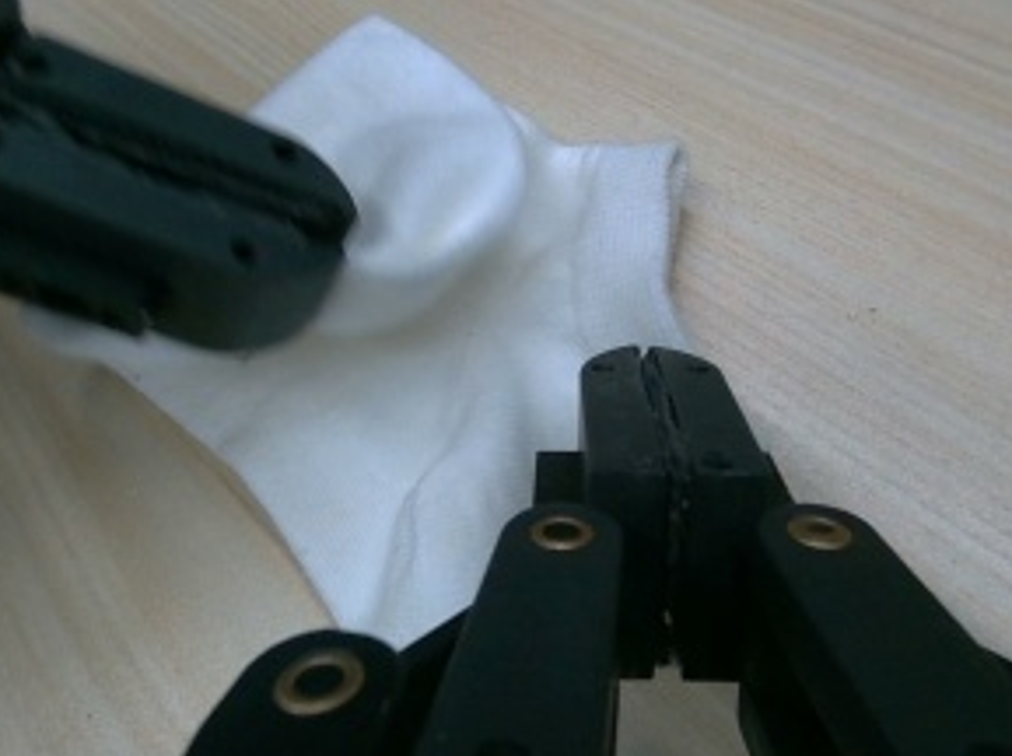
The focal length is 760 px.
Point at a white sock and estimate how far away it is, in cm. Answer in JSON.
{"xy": [484, 348], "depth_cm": 10.9}
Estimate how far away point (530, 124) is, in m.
0.142
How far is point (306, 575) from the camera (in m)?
0.102
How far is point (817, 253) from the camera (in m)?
0.129
